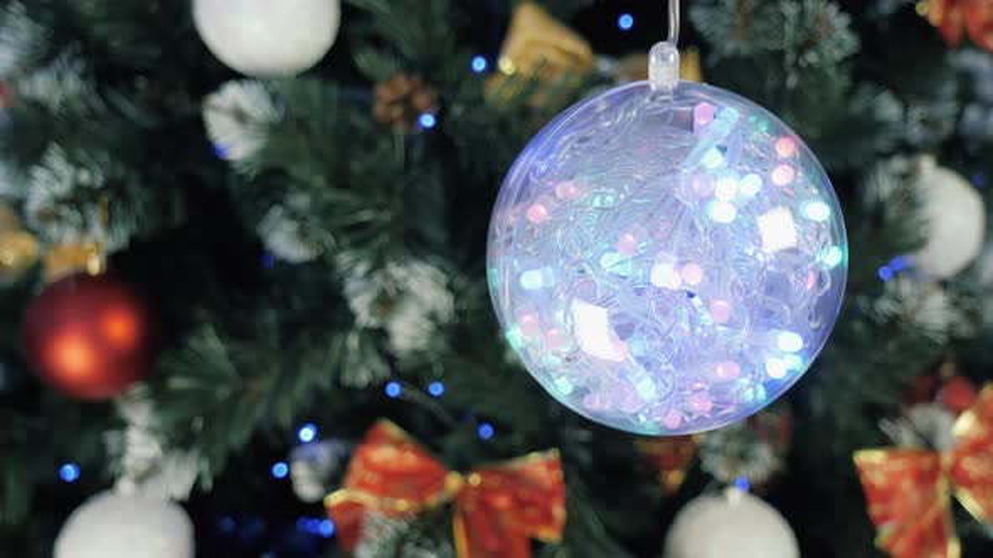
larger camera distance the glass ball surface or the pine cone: the pine cone
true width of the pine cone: 1 inch
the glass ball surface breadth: 5 inches
